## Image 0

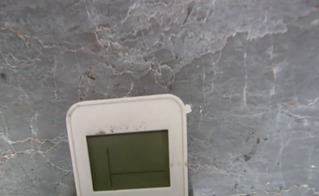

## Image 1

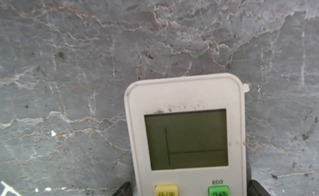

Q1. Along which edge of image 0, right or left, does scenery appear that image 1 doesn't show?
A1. right

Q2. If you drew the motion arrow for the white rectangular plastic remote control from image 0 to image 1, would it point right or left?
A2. right

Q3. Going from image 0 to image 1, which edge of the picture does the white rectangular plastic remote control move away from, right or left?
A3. left

